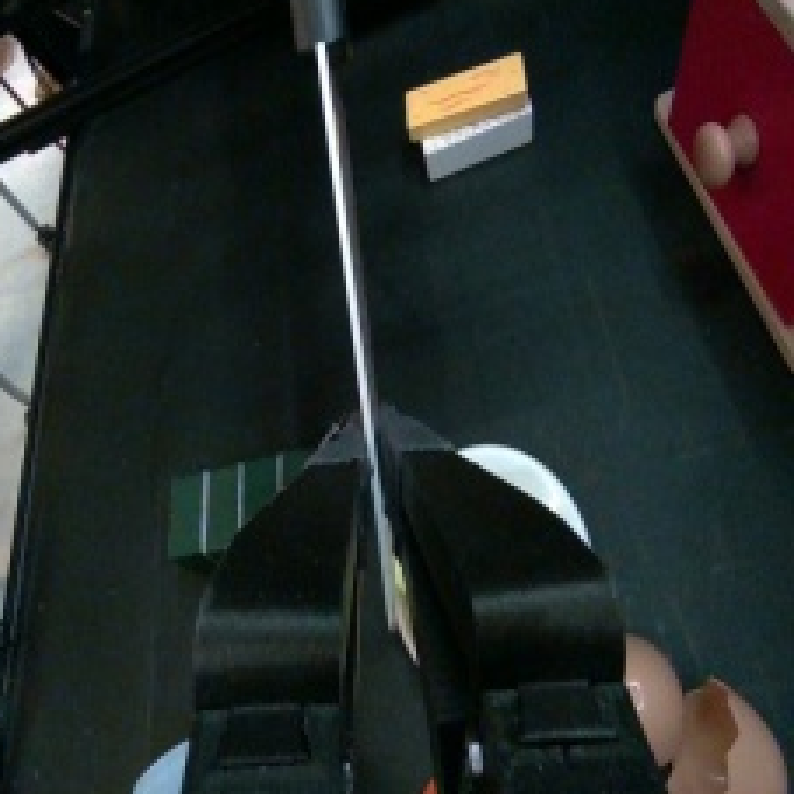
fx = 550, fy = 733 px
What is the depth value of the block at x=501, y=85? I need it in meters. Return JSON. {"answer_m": 0.348}
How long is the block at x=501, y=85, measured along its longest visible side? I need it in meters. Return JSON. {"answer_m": 0.075}
